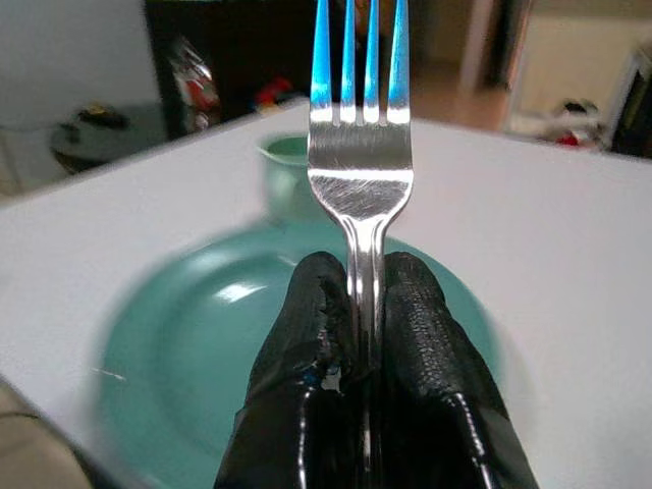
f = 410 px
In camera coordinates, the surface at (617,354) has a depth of 28 centimeters.
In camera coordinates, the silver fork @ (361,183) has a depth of 11 centimeters.
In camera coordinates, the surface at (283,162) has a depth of 34 centimeters.
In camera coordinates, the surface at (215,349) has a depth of 26 centimeters.
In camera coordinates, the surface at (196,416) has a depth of 21 centimeters.
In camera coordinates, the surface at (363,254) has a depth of 10 centimeters.
